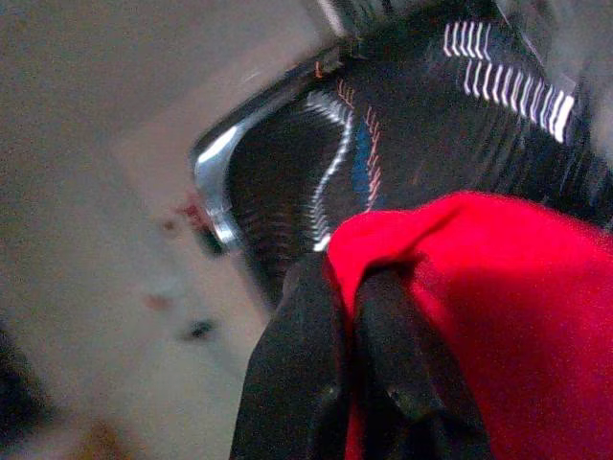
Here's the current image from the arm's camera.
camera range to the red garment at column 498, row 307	8 cm.
